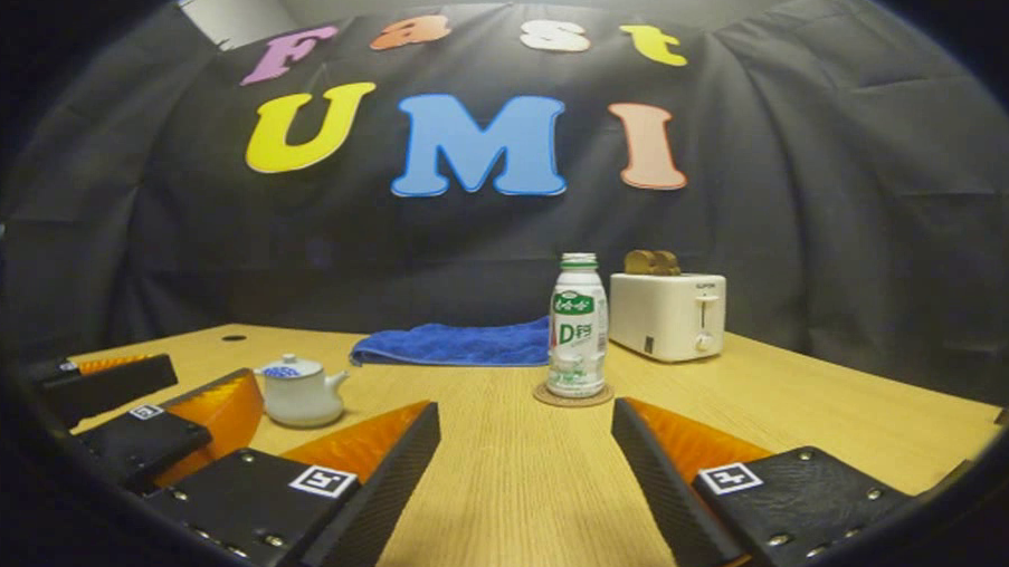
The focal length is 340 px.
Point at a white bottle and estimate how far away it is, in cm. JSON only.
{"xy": [578, 295], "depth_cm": 34.6}
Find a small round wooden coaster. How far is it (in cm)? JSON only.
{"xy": [543, 395], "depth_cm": 35.9}
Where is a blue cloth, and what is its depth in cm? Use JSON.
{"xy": [444, 345], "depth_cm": 51.9}
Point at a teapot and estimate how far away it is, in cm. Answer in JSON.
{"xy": [301, 393], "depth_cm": 24.5}
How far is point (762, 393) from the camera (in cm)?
29.7
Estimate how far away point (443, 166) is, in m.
0.63
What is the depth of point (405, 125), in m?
0.61
